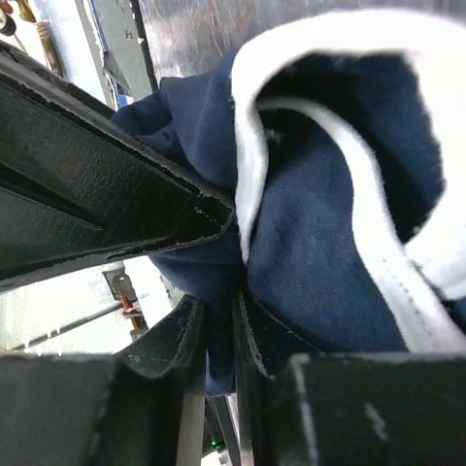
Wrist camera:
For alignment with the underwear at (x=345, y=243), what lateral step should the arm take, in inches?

1.0 inches to the right

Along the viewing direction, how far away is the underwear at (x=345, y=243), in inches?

approximately 2.9 inches

